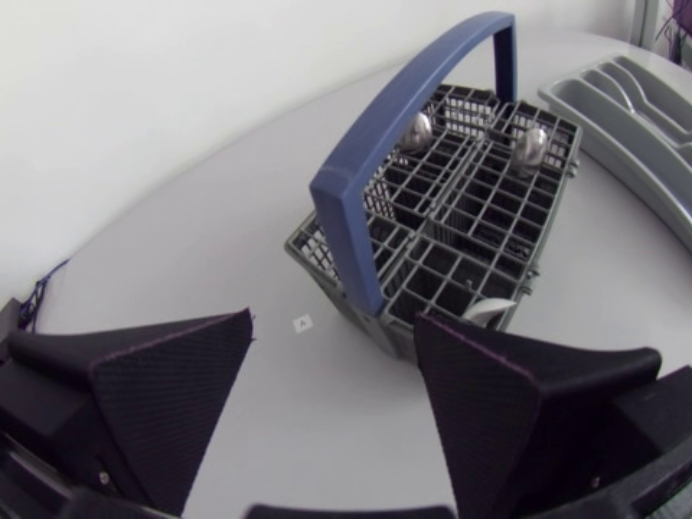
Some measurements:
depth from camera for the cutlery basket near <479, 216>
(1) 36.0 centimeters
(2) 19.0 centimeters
2

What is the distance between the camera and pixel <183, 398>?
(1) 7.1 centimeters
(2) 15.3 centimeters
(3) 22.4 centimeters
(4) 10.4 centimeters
1

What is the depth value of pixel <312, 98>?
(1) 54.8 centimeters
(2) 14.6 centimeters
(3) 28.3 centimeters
1

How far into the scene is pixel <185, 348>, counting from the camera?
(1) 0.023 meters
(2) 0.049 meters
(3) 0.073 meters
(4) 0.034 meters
3

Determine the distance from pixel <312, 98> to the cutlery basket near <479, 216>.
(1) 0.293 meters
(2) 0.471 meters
2

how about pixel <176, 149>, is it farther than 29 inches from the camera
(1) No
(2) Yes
1

